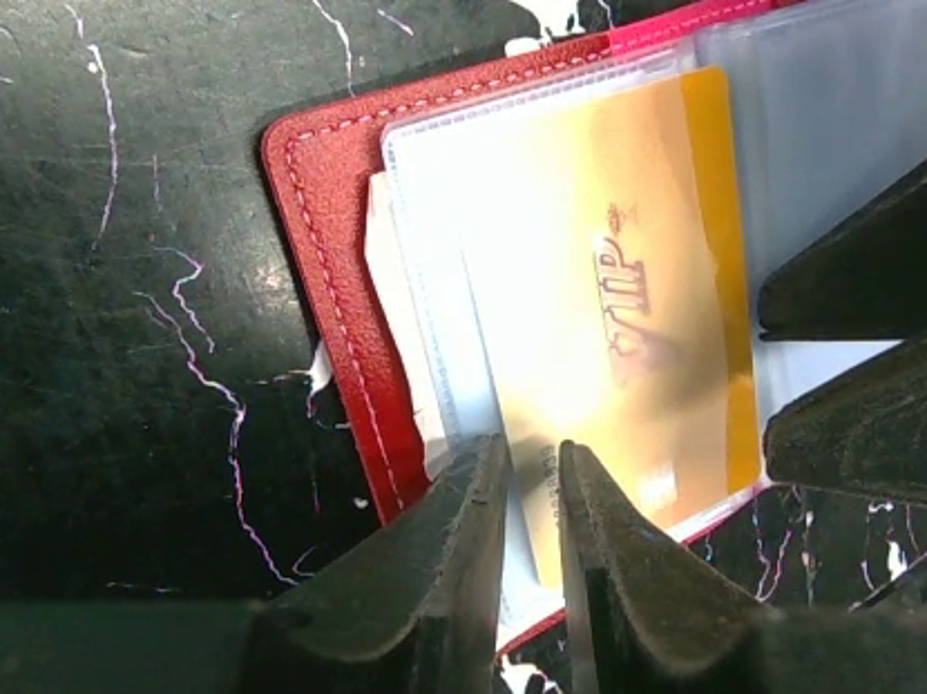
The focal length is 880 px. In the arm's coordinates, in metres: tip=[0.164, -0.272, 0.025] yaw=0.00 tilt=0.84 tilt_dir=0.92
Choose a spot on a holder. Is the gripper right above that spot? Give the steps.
Holder: at (322, 259)
Going straight down, the gripper lands at: (521, 458)
Offset right in the picture ≈ -0.032 m
Offset up in the picture ≈ 0.036 m
Picture right, in the arm's axes = (cos(yaw), sin(yaw)) = (cos(0.00), sin(0.00)) = (1.000, 0.000)
Picture up, in the arm's axes = (-sin(yaw), cos(yaw)) = (0.000, 1.000)
Move = offset right × picture right + offset up × picture up = -0.032 × (1.000, 0.000) + 0.036 × (0.000, 1.000) = (-0.032, 0.036) m
Goal = tip + move = (0.164, -0.272) + (-0.032, 0.036) = (0.132, -0.236) m
Distance to move = √((-0.032)² + 0.036²) = 0.048 m
Lined up (within 0.02 m)? 0.048 ≥ 0.02, so no
